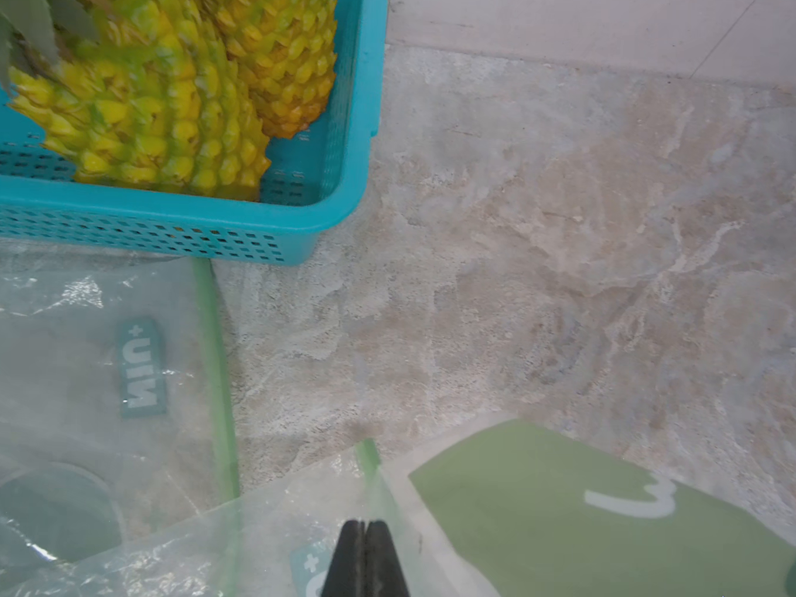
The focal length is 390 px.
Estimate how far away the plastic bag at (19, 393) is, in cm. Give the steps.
Real size ≈ 17.4 cm
Opposite edges: (11, 276), (32, 576)
Apparent size = sqrt((32 - 11)^2 + (576 - 276)^2) = 301 px
Depth = focal length * real size / apparent size = 390 * 17.4 / 301 = 22.5 cm
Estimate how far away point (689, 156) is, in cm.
35.3
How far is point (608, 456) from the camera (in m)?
0.26
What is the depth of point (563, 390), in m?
0.27
